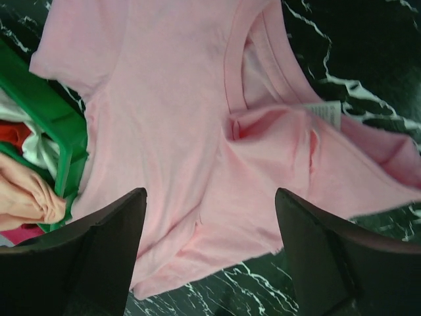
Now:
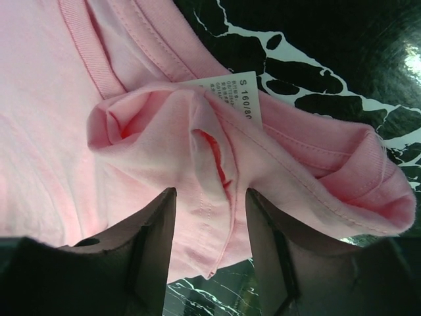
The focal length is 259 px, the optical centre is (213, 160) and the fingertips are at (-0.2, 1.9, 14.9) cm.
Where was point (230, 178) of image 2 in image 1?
[315, 167]
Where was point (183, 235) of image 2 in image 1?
[259, 216]
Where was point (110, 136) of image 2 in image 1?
[234, 135]
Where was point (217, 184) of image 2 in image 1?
[306, 171]
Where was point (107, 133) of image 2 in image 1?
[233, 133]
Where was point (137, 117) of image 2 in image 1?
[255, 124]
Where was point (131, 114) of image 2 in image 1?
[251, 122]
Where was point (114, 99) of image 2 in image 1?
[240, 113]
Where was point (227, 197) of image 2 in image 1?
[309, 181]
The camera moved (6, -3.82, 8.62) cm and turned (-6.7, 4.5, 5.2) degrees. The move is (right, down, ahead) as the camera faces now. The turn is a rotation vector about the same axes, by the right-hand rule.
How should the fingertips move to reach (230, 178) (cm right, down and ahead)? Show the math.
Same point in image 1: (315, 167)
Lens distortion: small
With the camera's turn undone = (315, 167) rotated by (6.7, -4.5, -5.2) degrees = (292, 129)
Shift in x = 292 − 230 = 62 px
Pixels from centre = 292 − 213 = 79 px
Depth = (focal length × move right − pixels from centre × move ahead) / shift = (259 × 6 − 79 × 8.62) / 62 = (1554 − 680.98) / 62 = 873.02 / 62 = 14.1 cm
Right of the camera = (x − centre x) × depth / focal length = (230 − 213) × 14.1 / 259 = 0.9 cm
Down from the camera = (y − centre y) × depth / focal length = (178 − 160) × 14.1 / 259 = 1.0 cm
Offset = (right, down, depth) − fingertips = (0.9, 1.0, 14.1) − (-0.2, 1.9, 14.9) = (1.1, -0.9, -0.8) cm
Is that point where the fingertips would close? maybe
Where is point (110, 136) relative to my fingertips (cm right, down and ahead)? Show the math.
Same point in image 1: (234, 135)
Lens distortion: small
With the camera's turn undone = (234, 135) rotated by (6.7, -4.5, -5.2) degrees = (210, 103)
Shift in x = 210 − 110 = 100 px
Pixels from centre = 210 − 213 = -3 px
Depth = (focal length × move right − pixels from centre × move ahead) / shift = (259 × 6 − (-3) × 8.62) / 100 = (1554 − (-25.86)) / 100 = 1579.86 / 100 = 15.8 cm
Right of the camera = (x − centre x) × depth / focal length = (110 − 213) × 15.8 / 259 = -6.3 cm
Down from the camera = (y − centre y) × depth / focal length = (136 − 160) × 15.8 / 259 = -1.5 cm
Offset = (right, down, depth) − fingertips = (-6.3, -1.5, 15.8) − (-0.2, 1.9, 14.9) = (-6.1, -3.4, 0.9) cm
Is that point where the fingertips would close? no
